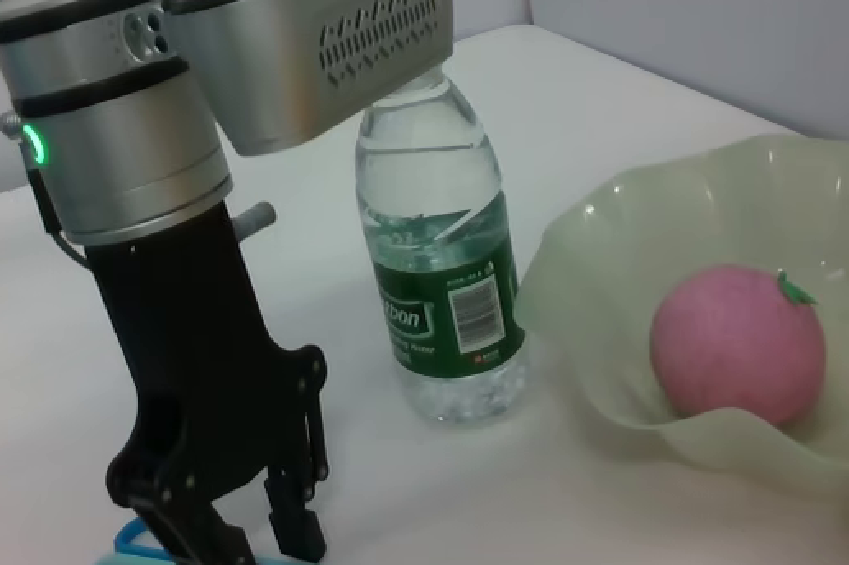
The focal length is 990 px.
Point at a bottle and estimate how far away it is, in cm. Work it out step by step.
Position in the image: (431, 197)
Opposite edges: (373, 260), (508, 233)
Apparent size = √((508 − 373)² + (260 − 233)²) = 138 px
Physical size ≈ 5.6 cm
Distance = focal length × physical size / apparent size = 990 × 5.6 / 138 = 40.2 cm
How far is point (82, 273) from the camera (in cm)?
63.8
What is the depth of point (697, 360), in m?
0.372
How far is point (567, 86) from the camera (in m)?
0.736
